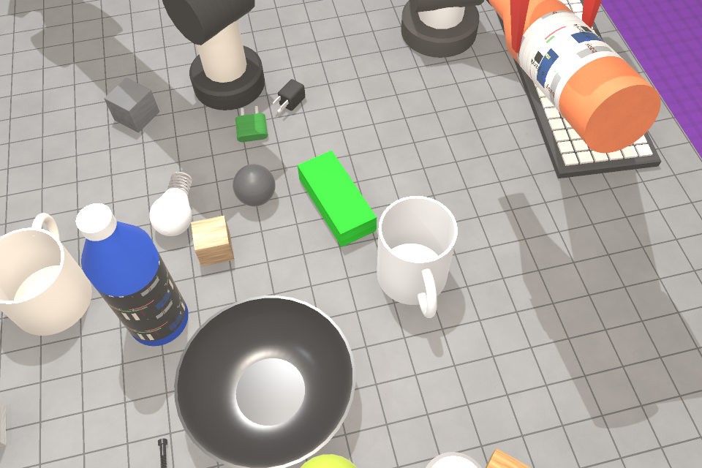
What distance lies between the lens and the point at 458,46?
3.020ft

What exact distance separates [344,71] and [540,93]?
26.8 centimetres

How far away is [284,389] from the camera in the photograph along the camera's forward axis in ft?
2.248

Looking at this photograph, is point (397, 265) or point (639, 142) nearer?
point (397, 265)

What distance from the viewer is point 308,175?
0.794 metres

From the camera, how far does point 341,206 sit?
0.770 meters

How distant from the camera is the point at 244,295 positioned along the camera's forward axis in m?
0.747

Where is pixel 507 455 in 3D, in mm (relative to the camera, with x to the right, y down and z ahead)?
(148, 211, 626)

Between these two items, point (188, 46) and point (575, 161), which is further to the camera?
point (188, 46)

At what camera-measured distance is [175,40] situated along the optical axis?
3.161 feet

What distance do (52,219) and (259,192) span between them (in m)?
0.234

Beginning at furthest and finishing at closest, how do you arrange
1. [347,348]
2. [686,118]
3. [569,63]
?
1. [686,118]
2. [347,348]
3. [569,63]

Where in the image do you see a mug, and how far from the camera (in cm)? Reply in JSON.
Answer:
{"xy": [33, 272], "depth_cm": 76.0}

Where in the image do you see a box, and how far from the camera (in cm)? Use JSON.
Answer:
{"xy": [337, 198], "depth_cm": 77.6}

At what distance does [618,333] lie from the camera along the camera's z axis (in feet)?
2.348

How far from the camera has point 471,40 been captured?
931 millimetres

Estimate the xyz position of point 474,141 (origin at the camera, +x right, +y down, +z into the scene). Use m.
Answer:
(0.160, -0.120, 0.857)

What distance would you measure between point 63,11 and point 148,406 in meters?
0.647

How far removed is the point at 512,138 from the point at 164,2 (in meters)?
0.465
